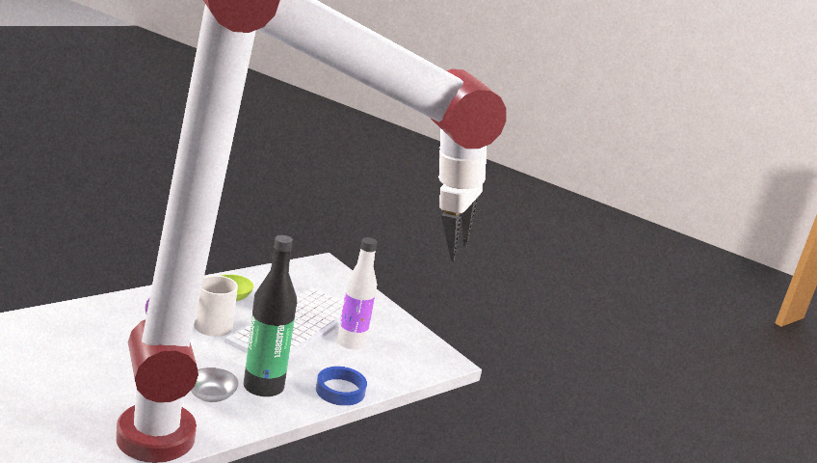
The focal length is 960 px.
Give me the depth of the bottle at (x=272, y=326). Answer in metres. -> Approximately 1.68 meters.
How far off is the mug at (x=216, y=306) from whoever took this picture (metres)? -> Estimated at 1.87 meters.
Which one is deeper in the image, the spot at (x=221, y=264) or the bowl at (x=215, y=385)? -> The spot at (x=221, y=264) is the farther one.
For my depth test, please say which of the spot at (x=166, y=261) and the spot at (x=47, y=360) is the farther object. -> It's the spot at (x=47, y=360).
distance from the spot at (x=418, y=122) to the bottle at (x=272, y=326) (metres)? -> Best guess: 3.71 meters.
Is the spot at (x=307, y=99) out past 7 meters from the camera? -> no
